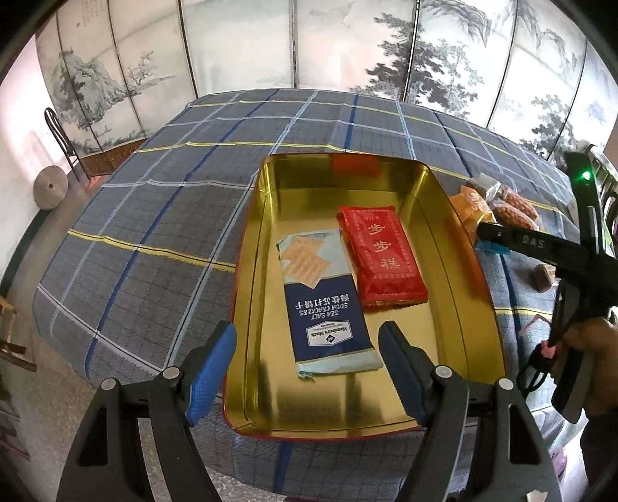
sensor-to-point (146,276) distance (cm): 20.1
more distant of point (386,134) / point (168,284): point (386,134)
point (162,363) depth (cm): 15.5
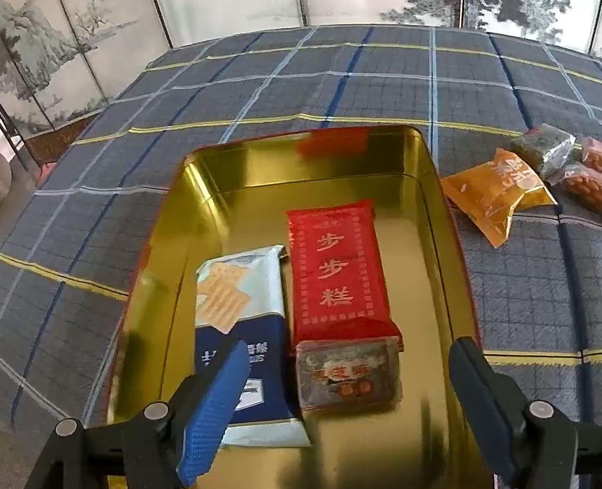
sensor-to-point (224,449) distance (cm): 16.0
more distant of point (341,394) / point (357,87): point (357,87)
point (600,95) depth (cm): 30.2
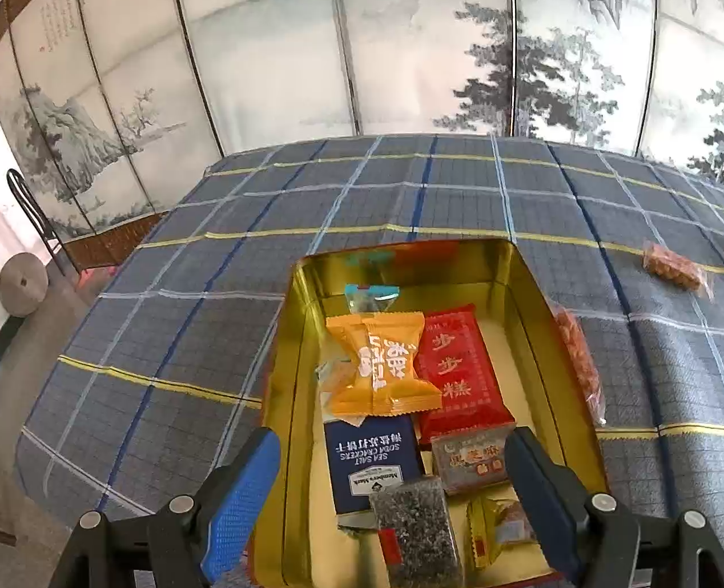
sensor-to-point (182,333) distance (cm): 31.5
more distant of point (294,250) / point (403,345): point (294,250)
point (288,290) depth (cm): 25.3
